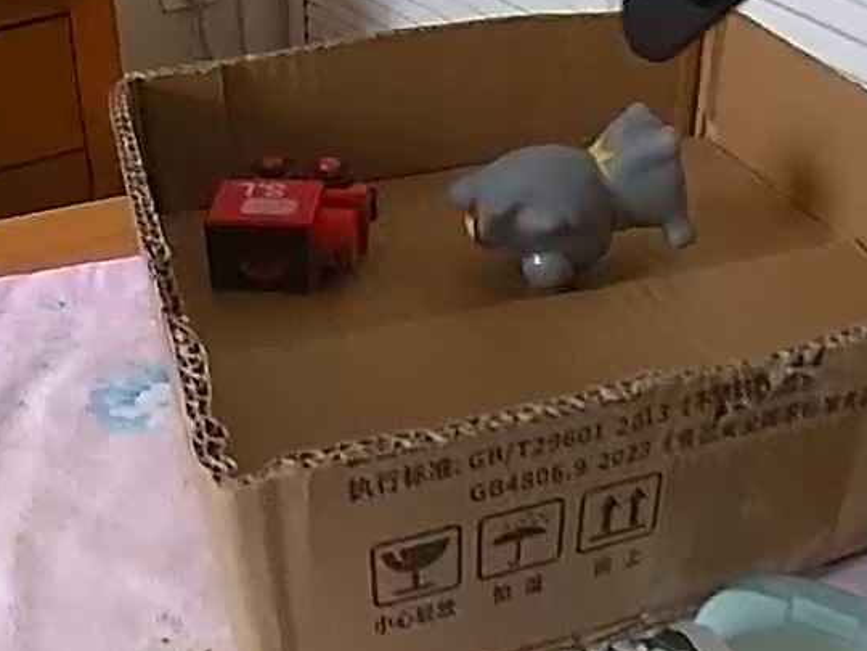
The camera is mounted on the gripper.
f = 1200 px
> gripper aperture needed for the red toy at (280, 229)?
About 5.6 cm across.
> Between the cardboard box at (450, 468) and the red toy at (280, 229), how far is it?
It's about 16.5 cm.
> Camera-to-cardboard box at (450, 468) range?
I'd say 24.1 cm.
